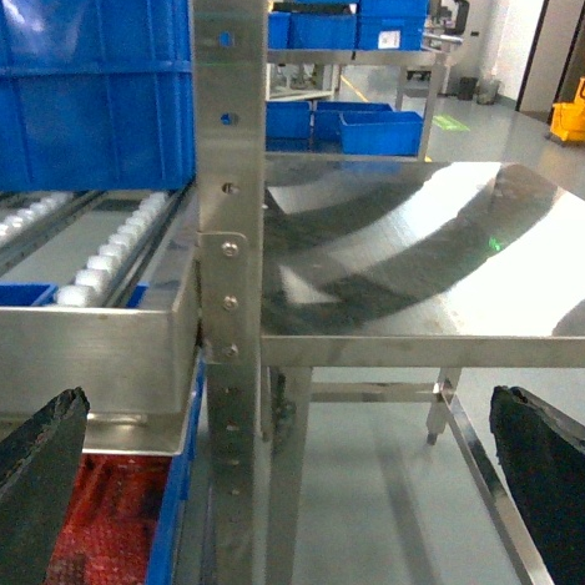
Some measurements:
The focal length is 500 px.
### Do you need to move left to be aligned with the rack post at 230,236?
Yes.

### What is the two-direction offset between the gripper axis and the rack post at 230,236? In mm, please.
21 mm left and 76 mm down.

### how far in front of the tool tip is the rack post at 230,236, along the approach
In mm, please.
266 mm.

